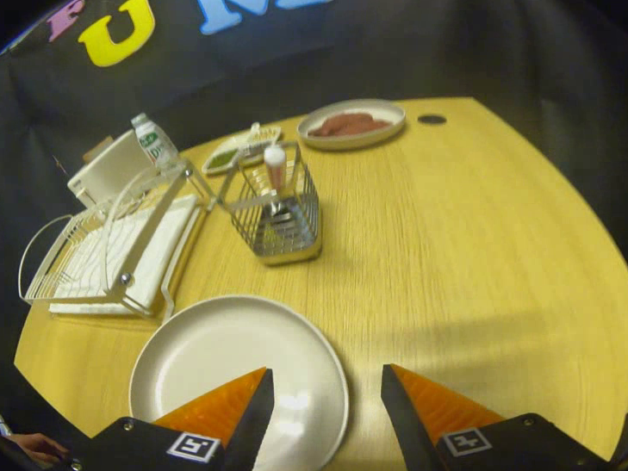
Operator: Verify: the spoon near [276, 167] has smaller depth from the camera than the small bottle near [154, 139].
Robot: yes
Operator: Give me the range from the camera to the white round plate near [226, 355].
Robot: 22.7 cm
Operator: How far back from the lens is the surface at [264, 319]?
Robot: 24.0 cm
